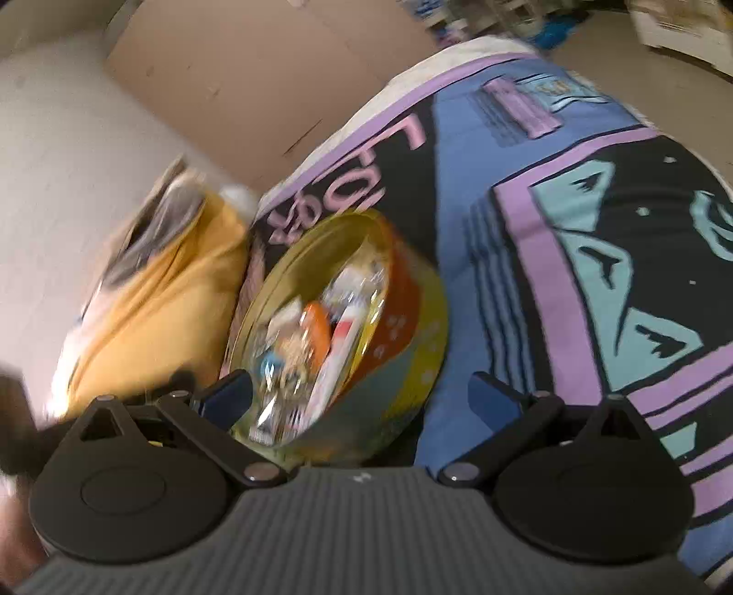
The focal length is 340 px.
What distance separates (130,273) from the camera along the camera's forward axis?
1.983ft

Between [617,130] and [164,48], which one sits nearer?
[617,130]

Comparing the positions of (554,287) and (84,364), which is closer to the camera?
(554,287)

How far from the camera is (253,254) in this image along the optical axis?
0.773 metres

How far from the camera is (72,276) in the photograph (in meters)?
1.056

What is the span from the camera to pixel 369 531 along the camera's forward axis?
0.144ft

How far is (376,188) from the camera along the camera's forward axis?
0.530m

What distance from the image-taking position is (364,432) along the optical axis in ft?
0.871

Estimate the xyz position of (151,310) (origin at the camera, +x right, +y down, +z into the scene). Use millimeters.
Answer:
(-414, 21, 570)

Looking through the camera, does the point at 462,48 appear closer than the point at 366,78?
Yes

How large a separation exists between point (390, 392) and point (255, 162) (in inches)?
90.19

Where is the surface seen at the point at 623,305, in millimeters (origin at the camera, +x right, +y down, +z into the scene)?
(179, 4, 190)

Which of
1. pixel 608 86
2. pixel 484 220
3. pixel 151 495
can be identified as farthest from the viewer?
pixel 608 86

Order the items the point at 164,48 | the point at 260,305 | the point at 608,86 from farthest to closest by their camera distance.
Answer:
the point at 164,48 → the point at 608,86 → the point at 260,305

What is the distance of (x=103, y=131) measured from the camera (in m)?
1.408

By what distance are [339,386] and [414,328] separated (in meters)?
0.087

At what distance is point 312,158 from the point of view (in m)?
0.847

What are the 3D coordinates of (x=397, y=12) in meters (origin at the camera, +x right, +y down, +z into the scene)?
(0.179, -1.653, 1.454)

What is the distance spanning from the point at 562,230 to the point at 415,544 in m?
0.281

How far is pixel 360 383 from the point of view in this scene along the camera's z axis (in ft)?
0.806

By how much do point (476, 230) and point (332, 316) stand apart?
0.180 m

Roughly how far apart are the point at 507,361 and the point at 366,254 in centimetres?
22.0

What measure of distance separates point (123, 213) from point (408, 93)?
60.51 inches
